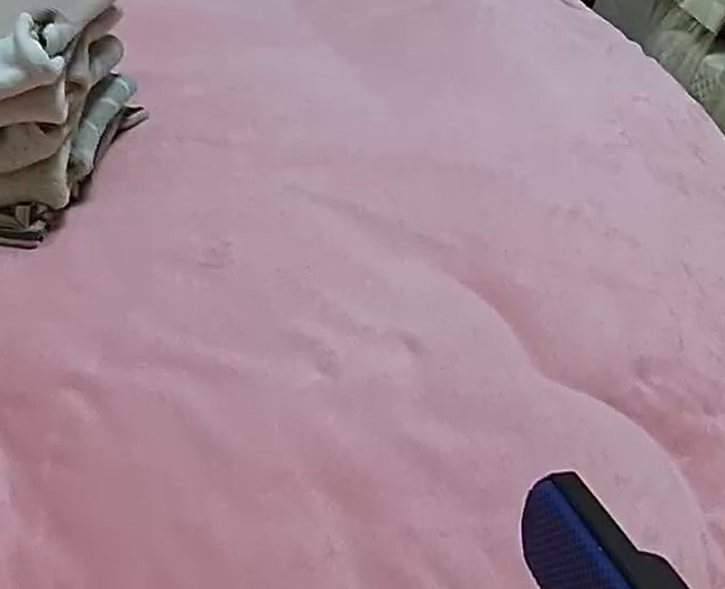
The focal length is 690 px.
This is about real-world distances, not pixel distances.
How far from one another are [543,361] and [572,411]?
0.148 feet

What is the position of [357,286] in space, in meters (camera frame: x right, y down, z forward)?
(-0.004, -0.006, 0.515)

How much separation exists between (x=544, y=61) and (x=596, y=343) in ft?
1.845

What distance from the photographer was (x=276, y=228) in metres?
0.548

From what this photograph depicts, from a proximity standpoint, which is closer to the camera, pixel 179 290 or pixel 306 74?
pixel 179 290

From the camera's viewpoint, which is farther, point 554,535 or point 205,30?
point 205,30

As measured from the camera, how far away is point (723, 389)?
0.512 meters

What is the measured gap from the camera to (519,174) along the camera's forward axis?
680mm

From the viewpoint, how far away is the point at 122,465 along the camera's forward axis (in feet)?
1.206

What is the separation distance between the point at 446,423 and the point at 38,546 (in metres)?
0.254

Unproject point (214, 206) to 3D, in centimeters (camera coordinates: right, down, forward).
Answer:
(-12.1, -7.2, 56.0)

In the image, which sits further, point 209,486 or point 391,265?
point 391,265

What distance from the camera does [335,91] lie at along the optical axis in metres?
0.757

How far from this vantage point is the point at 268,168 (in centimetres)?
61.8

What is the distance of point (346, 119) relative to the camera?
710 millimetres

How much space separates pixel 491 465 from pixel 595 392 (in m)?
0.114

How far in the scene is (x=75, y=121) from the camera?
52.5cm

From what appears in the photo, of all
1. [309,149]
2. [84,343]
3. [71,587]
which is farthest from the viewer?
[309,149]

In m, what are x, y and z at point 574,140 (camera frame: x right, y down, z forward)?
(0.248, -0.172, 0.760)

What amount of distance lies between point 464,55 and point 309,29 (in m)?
0.213

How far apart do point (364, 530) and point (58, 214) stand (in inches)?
13.87

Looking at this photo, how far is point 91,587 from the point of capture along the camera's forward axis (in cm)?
31.2

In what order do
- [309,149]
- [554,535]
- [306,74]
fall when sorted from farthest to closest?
[306,74]
[309,149]
[554,535]
